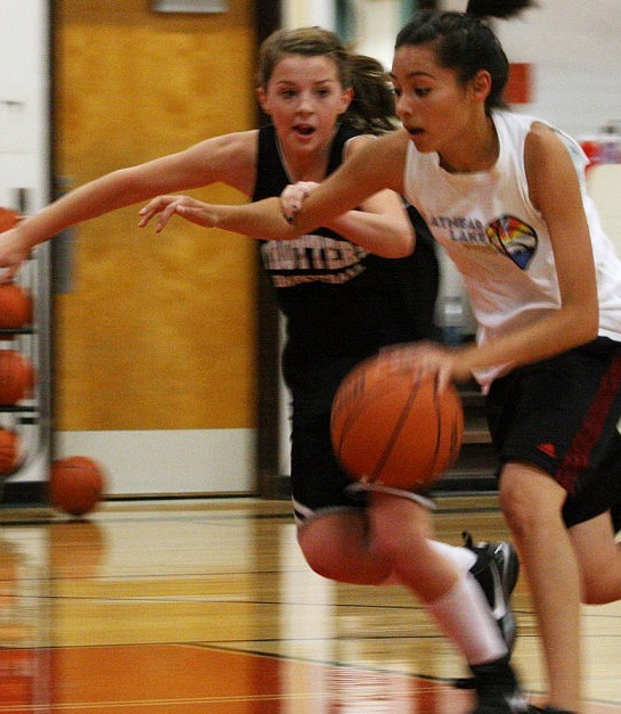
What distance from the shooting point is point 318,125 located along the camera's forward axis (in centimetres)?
654

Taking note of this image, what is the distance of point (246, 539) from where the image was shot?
11.6 meters

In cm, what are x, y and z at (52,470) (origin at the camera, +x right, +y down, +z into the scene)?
(-105, 46, 1263)

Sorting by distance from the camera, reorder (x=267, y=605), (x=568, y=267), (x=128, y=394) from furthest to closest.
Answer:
(x=128, y=394) > (x=267, y=605) > (x=568, y=267)

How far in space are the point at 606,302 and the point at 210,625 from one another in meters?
2.81

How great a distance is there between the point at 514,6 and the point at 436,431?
40.0 inches

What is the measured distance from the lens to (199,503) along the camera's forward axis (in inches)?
545

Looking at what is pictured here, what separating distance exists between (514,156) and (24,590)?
4314mm

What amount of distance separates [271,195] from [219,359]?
7349 millimetres

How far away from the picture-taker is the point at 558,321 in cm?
519

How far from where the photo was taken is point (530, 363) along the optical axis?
5.45 meters

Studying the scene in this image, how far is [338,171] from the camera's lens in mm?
5953

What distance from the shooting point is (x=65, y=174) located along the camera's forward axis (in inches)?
539

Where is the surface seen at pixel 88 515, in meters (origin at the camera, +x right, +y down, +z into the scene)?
(-0.93, 0.66, 13.00)

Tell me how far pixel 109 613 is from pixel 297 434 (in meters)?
2.18

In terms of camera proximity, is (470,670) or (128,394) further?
(128,394)

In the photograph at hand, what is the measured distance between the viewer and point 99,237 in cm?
1383

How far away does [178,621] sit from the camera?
8.34 m

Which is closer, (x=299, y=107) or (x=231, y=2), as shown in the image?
(x=299, y=107)

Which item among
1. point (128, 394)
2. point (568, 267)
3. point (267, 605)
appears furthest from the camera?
point (128, 394)

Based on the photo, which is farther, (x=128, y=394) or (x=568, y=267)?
(x=128, y=394)

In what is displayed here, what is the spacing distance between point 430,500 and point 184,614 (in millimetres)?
2491

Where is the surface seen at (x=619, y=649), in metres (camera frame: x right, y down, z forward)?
(0.75, 0.71, 7.51)
